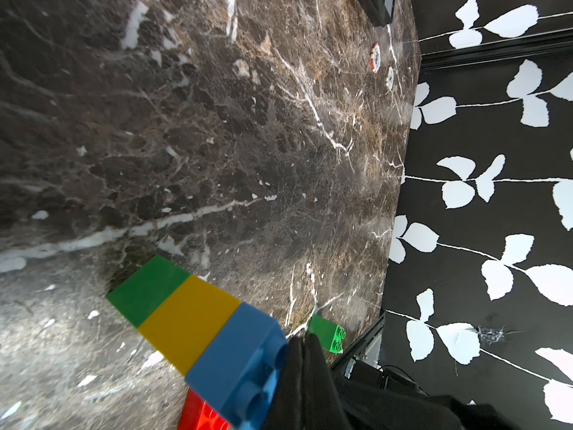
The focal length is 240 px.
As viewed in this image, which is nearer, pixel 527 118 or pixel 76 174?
pixel 76 174

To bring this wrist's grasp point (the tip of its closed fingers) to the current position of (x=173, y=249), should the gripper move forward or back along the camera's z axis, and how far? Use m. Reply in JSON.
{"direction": "forward", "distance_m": 0.065}

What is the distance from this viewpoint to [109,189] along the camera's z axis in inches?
5.07

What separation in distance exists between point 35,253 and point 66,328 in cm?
3.8

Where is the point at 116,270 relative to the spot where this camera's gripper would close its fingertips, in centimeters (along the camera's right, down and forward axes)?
(-9.7, -2.0, 4.1)

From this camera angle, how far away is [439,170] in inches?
26.41

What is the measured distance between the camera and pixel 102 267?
13.2cm

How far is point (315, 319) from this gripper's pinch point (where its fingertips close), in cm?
25.4

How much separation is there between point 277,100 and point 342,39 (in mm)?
154

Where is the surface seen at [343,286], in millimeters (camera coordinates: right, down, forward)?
(101, 116, 420)

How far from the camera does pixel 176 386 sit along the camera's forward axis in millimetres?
179

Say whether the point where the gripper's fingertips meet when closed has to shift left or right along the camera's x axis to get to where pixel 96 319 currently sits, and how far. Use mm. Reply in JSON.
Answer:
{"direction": "left", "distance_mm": 105}

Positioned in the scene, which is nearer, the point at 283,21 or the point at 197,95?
the point at 197,95

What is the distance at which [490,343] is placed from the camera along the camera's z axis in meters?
0.603

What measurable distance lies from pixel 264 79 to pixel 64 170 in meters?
0.148

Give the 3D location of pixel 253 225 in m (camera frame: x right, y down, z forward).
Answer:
(-0.029, 0.008, 0.216)

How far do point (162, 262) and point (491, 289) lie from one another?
2.541 ft

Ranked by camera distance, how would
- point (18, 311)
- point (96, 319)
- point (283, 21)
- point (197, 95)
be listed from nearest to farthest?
point (18, 311) → point (96, 319) → point (197, 95) → point (283, 21)

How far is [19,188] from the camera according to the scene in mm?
104

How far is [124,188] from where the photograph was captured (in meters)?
0.134

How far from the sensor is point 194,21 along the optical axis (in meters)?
0.149

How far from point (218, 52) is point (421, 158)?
2.301 ft

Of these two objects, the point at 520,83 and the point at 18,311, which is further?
the point at 520,83

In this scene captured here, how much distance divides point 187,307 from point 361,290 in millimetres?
457

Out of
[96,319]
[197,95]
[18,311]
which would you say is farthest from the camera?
[197,95]

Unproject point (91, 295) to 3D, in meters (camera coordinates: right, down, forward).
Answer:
(-0.100, 0.039, 0.130)

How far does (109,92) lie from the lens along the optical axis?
12.2 cm
